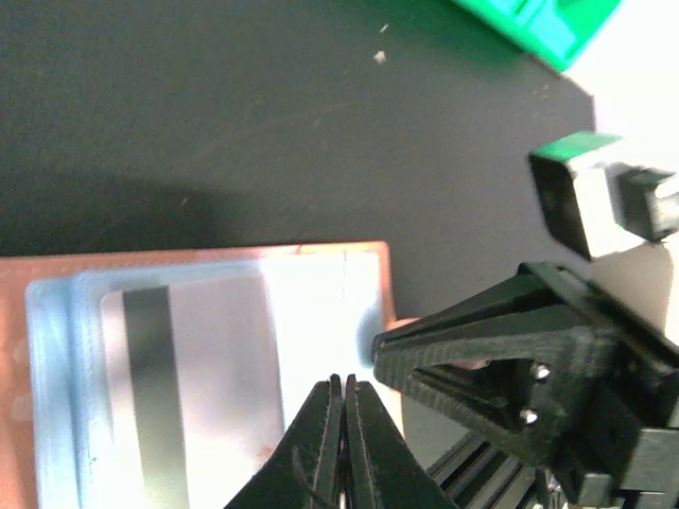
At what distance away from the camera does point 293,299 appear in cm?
15.5

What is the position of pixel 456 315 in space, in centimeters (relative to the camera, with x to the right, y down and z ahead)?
(5.0, 2.5, 17.9)

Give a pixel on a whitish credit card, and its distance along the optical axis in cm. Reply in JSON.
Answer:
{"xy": [203, 382], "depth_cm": 12.3}

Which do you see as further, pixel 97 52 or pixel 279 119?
pixel 279 119

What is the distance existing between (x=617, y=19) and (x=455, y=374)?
1.446 ft

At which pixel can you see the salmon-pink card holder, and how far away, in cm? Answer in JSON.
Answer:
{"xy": [212, 258], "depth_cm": 13.8}

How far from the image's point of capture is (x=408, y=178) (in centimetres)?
22.8

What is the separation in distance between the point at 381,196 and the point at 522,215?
0.195m

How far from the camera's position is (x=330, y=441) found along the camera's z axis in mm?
65

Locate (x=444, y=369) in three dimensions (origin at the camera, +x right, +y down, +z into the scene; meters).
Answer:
(0.046, 0.050, 0.186)

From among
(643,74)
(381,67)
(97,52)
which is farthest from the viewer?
(643,74)

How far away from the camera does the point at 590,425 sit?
155 millimetres

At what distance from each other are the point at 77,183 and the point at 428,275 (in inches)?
6.99

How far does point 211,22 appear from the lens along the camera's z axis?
0.471 feet

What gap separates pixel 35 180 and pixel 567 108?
52.4cm

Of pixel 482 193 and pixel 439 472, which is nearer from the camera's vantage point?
pixel 439 472

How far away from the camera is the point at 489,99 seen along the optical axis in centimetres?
31.2

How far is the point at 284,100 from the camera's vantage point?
0.166 m

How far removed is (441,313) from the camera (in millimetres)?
184
